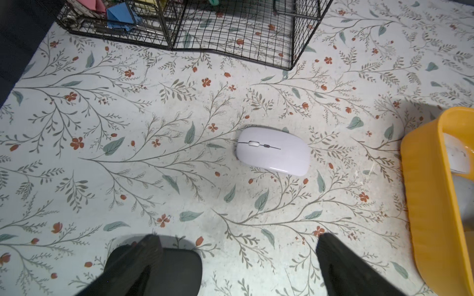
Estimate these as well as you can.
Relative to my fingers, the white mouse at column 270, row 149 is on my right.
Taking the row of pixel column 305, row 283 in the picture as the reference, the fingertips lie above it.
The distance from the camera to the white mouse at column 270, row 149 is 9.1 inches.
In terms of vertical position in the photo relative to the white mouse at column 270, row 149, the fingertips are further down.
